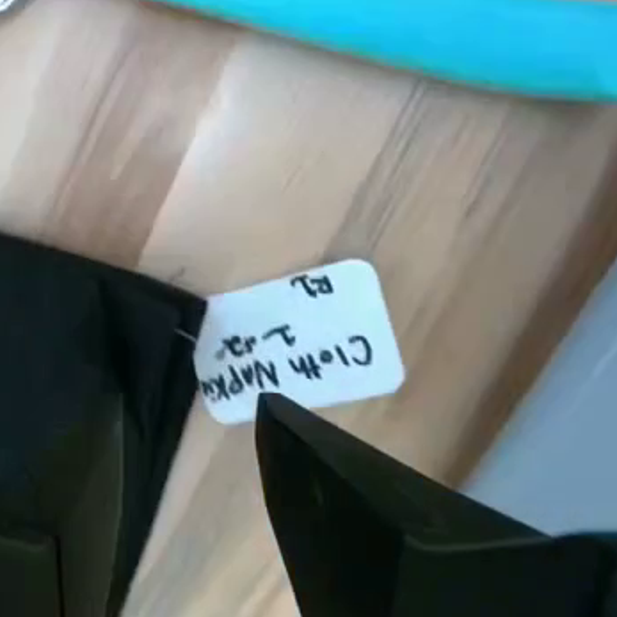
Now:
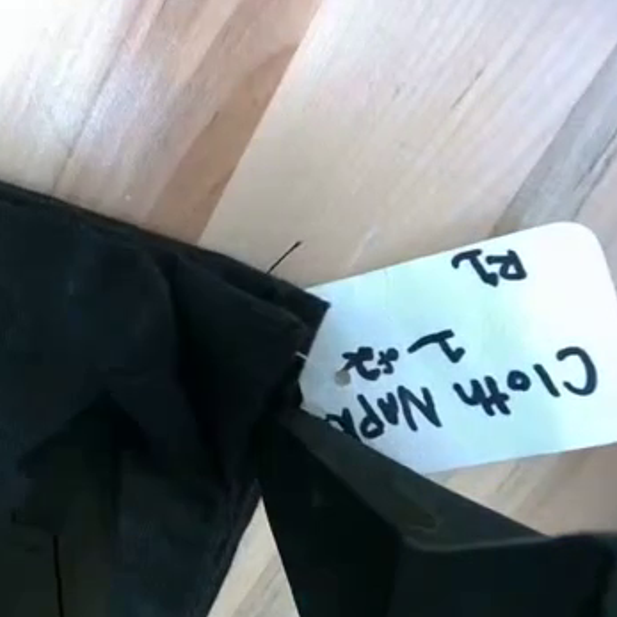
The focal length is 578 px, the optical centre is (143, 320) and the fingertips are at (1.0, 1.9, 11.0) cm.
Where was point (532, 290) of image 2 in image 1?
[336, 300]
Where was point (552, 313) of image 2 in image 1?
[347, 315]
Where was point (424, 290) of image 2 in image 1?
[273, 299]
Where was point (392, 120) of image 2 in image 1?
[247, 195]
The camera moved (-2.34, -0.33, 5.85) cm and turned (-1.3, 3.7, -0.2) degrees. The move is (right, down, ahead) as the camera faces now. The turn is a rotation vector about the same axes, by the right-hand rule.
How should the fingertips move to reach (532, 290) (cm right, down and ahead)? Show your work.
Match in image 1: (336, 300)
Lens distortion: small
Corrected for the turn = (336, 300) rotated by (1.3, -3.7, 0.2) degrees = (296, 288)
Shift in x = 296 − 532 = -236 px
Pixels from centre = 296 − 143 = 153 px
Depth = (focal length × move right − pixels from centre × move ahead) ÷ shift = (578 × (-2.34) − 153 × 5.85) ÷ (-236) = (-1352.52 − 895.05) ÷ (-236) = -2247.57 ÷ (-236) = 9.5 cm
Right of the camera = (x − centre x) × depth ÷ focal length = (532 − 143) × 9.5 ÷ 578 = 6.4 cm
Down from the camera = (y − centre y) × depth ÷ focal length = (290 − 320) × 9.5 ÷ 578 = -0.5 cm
From the fingertips = (right, down, depth) − fingertips = (6.4, -0.5, 9.5) − (1.0, 1.9, 11.0) = (5.4, -2.4, -1.5) cm
Would closing now pinch that exact spot? no
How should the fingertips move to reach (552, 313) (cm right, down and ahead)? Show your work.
Match in image 1: (347, 315)
Lens distortion: small
Corrected for the turn = (347, 315) rotated by (1.3, -3.7, 0.2) degrees = (306, 303)
Shift in x = 306 − 552 = -246 px
Pixels from centre = 306 − 143 = 163 px
Depth = (focal length × move right − pixels from centre × move ahead) ÷ shift = (578 × (-2.34) − 163 × 5.85) ÷ (-246) = (-1352.52 − 953.55) ÷ (-246) = -2306.07 ÷ (-246) = 9.4 cm
Right of the camera = (x − centre x) × depth ÷ focal length = (552 − 143) × 9.4 ÷ 578 = 6.7 cm
Down from the camera = (y − centre y) × depth ÷ focal length = (313 − 320) × 9.4 ÷ 578 = -0.1 cm
From the fingertips = (right, down, depth) − fingertips = (6.7, -0.1, 9.4) − (1.0, 1.9, 11.0) = (5.7, -2.0, -1.6) cm
Would closing now pinch that exact spot? no
